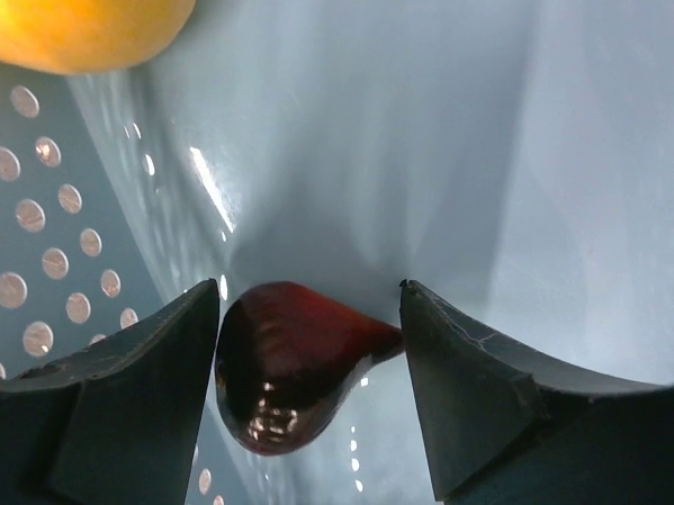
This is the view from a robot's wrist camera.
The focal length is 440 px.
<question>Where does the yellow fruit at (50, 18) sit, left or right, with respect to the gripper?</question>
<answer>left</answer>
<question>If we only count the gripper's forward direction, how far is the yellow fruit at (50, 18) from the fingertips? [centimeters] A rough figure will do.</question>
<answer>1 cm</answer>
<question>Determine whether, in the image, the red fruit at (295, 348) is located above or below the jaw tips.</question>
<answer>below</answer>
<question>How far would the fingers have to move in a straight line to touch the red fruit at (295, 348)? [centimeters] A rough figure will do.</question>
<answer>3 cm</answer>
